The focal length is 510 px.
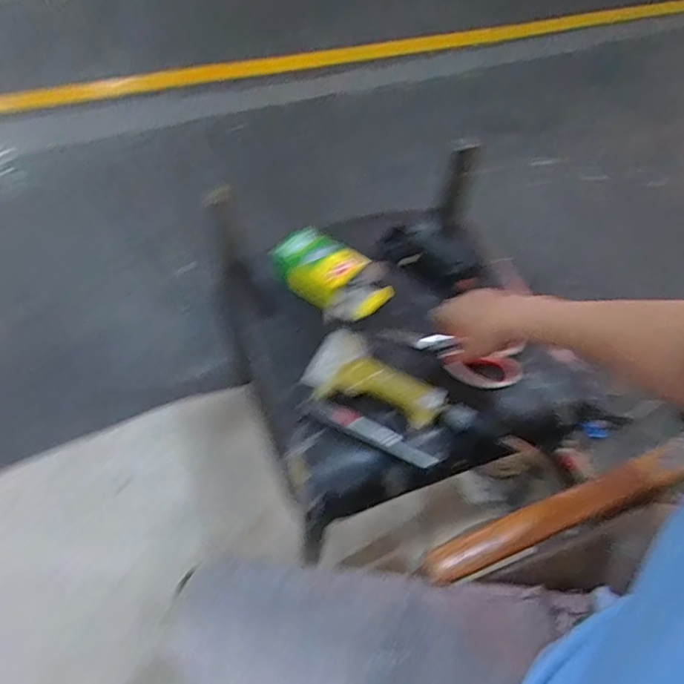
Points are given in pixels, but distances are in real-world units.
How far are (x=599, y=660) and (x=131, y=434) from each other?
1091mm

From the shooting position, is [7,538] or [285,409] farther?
[7,538]

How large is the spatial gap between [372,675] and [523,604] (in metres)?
0.150

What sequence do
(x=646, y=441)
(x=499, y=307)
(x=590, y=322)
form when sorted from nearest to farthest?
(x=590, y=322), (x=499, y=307), (x=646, y=441)

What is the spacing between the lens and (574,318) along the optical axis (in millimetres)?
536

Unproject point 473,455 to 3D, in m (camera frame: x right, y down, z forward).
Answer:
(0.174, 0.149, 0.674)

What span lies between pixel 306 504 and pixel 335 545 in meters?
0.391

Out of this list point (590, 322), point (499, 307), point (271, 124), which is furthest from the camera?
point (271, 124)

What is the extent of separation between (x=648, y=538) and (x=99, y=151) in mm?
1802

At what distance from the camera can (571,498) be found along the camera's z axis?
54.7 centimetres

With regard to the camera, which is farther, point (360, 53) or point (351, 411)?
point (360, 53)

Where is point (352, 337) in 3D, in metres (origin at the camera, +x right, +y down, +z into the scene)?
(0.014, -0.006, 0.686)

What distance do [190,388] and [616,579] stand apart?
0.955m

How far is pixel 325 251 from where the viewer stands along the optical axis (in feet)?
2.501

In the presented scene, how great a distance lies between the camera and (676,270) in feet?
3.788

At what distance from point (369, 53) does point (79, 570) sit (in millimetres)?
2421

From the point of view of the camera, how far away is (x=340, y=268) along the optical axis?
75.0cm

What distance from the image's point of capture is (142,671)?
89.7 cm

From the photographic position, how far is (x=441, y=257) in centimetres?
92.2

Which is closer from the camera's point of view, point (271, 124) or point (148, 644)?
point (148, 644)

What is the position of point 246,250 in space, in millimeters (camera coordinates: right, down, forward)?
(-152, -146, 813)

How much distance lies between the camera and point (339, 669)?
0.438 m

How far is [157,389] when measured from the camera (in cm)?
121.9
